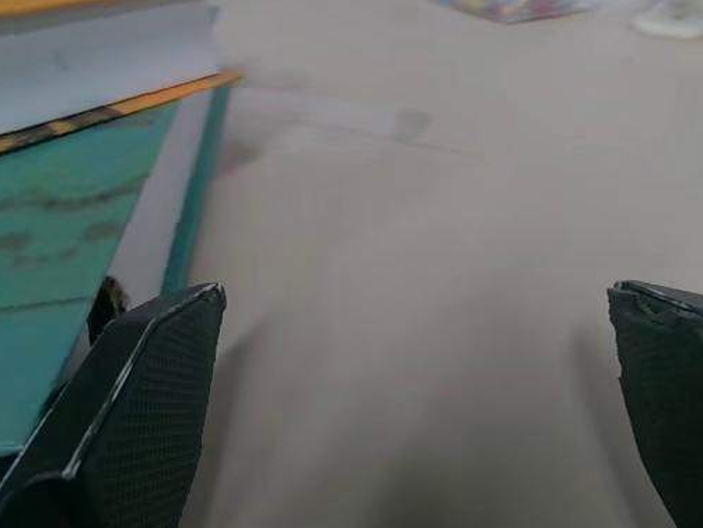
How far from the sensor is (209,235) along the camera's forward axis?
0.161 meters

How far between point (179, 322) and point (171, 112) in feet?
0.317

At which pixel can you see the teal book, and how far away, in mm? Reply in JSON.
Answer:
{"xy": [21, 245], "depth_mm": 104}

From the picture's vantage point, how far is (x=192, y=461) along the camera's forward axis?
0.087 m

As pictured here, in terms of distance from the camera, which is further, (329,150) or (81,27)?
(329,150)

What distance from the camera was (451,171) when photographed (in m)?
0.186

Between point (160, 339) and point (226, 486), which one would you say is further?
point (226, 486)

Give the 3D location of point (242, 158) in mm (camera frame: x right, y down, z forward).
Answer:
(-39, -38, 201)

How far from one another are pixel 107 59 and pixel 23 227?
6.3 cm

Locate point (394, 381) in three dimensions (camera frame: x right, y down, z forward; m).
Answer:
(0.009, 0.024, 0.114)

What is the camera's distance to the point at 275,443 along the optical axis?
0.340ft

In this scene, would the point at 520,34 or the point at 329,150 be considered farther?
the point at 520,34

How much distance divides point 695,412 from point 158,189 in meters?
0.117

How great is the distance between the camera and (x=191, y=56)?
16.9 cm

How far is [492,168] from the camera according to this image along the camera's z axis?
18.7 cm

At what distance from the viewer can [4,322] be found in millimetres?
85

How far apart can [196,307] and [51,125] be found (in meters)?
0.090

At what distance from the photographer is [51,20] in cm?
13.1
